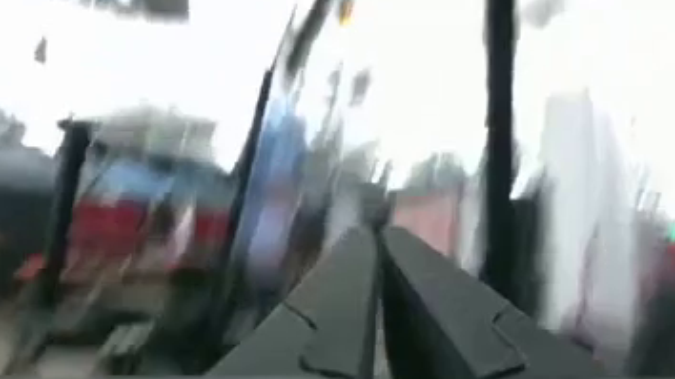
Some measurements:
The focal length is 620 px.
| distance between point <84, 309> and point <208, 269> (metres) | 0.73 |
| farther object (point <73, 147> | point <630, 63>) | point <630, 63> |
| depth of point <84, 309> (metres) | 1.25 |
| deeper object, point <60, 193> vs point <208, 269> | point <60, 193> |
